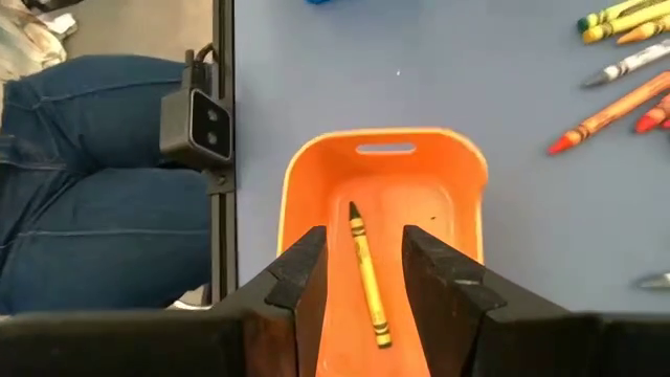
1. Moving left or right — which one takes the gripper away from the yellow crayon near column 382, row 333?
left
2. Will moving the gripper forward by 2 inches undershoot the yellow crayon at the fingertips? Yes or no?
yes
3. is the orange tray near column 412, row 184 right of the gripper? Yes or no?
yes
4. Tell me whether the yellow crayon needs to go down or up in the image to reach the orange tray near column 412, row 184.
up
